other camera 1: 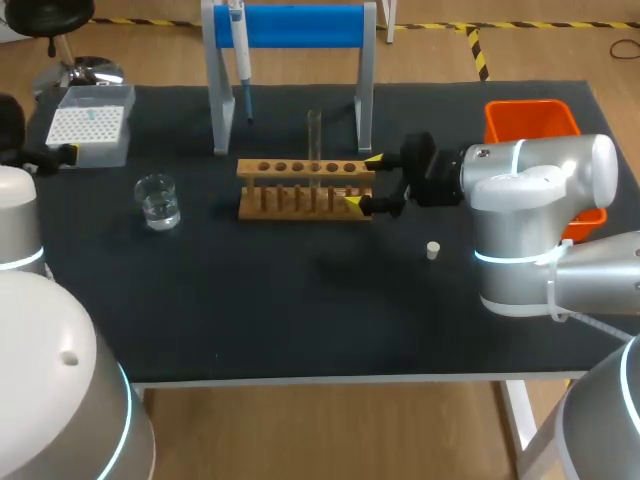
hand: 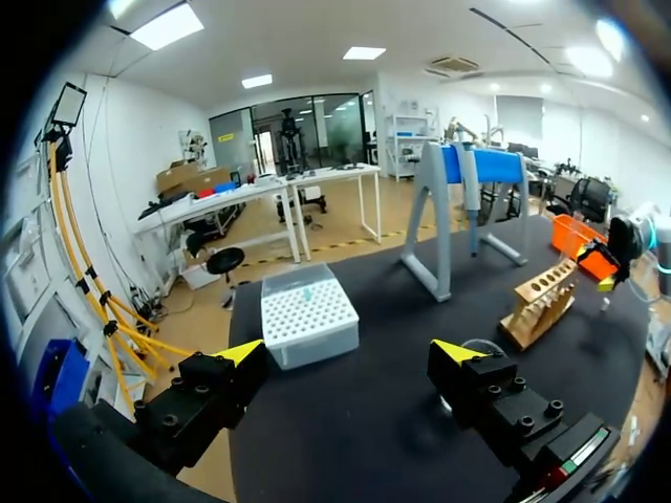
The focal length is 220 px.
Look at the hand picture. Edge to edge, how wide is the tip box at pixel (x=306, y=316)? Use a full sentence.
Edge to edge, the tip box at pixel (x=306, y=316) spans 5.2 inches.
